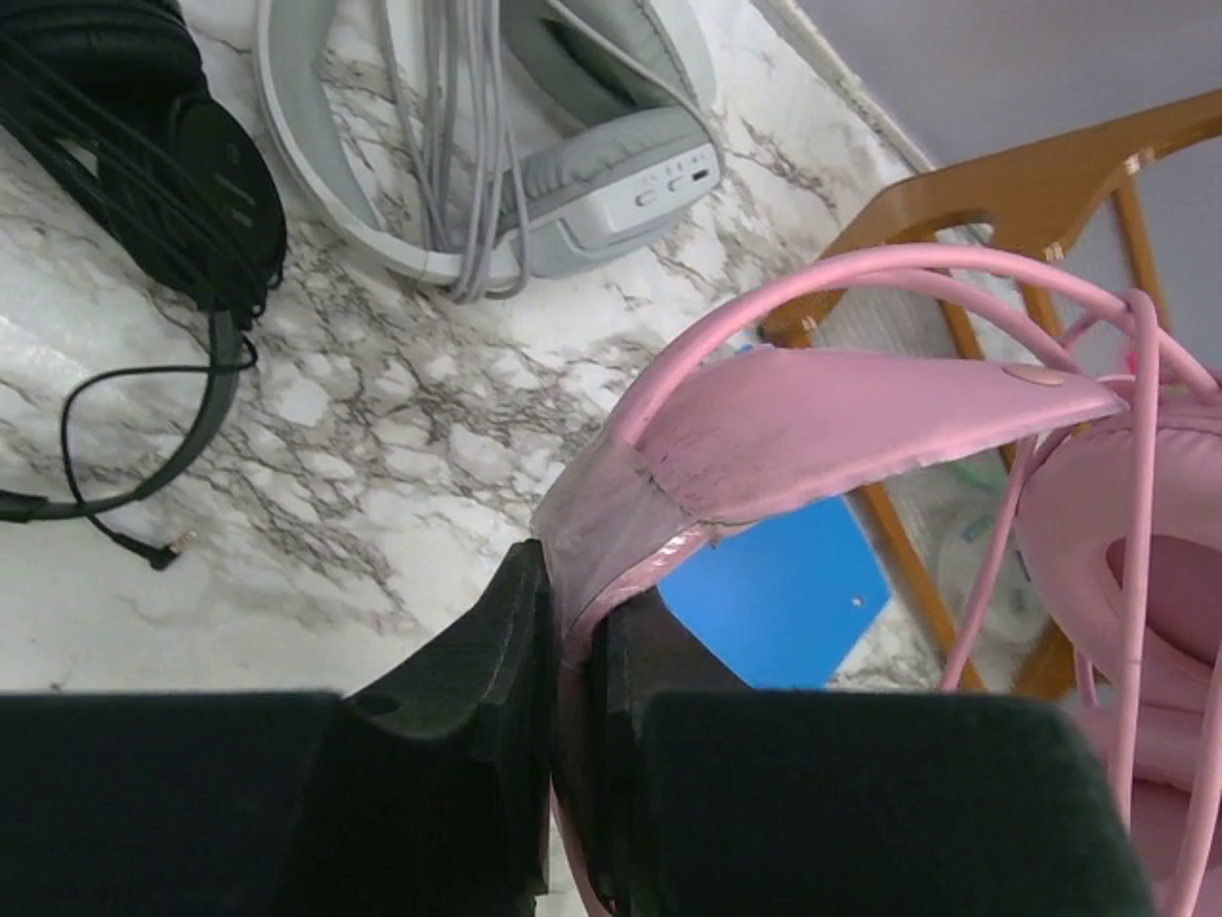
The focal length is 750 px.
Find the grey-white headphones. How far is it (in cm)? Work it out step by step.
Position in the image: (625, 65)
Edge pixels: (281, 150), (720, 150)
Apparent size = 720 - 281 = 439 px
Physical size ~ 19.2 cm
Distance from the camera = focal length * physical size / apparent size = 750 * 19.2 / 439 = 32.8 cm
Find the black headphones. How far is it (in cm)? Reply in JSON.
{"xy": [104, 77], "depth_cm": 23.5}
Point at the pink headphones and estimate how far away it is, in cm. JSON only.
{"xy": [715, 447], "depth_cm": 12.6}
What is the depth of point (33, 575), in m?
0.282
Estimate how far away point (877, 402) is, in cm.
13.1
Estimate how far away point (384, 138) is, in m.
0.349
